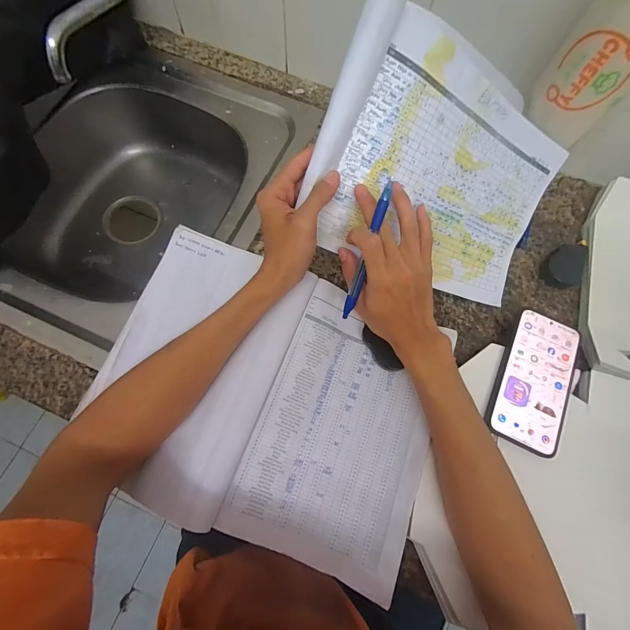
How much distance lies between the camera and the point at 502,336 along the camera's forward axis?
394 mm

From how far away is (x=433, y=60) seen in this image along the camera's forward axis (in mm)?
269

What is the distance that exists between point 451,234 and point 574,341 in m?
0.200

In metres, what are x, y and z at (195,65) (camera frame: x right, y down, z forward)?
(-0.208, -0.434, 0.527)

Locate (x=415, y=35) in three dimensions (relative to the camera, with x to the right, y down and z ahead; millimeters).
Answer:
(85, -237, 255)

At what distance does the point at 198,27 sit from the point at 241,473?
2.319 feet

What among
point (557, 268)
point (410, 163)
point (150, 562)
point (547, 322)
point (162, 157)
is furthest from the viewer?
point (150, 562)

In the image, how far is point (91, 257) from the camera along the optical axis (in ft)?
1.850

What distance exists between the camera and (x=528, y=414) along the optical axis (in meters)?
0.347

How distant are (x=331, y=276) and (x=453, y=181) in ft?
0.599

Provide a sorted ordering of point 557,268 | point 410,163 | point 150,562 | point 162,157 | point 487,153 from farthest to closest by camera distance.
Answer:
point 150,562, point 162,157, point 557,268, point 487,153, point 410,163

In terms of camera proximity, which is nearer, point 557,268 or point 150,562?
point 557,268

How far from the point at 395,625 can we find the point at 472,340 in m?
0.441

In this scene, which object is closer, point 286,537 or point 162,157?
point 286,537

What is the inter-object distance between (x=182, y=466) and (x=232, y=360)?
11.8cm

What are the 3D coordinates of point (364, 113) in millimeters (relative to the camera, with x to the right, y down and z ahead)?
(46, -188, 281)

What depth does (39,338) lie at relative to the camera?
37.9cm

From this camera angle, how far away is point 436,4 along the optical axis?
14.46 inches

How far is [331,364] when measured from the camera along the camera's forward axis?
14.72 inches

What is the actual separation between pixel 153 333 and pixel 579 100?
0.539 m

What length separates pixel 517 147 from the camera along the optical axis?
1.154 ft

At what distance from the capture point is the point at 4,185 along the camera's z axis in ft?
1.259

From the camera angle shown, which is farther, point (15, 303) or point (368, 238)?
point (15, 303)
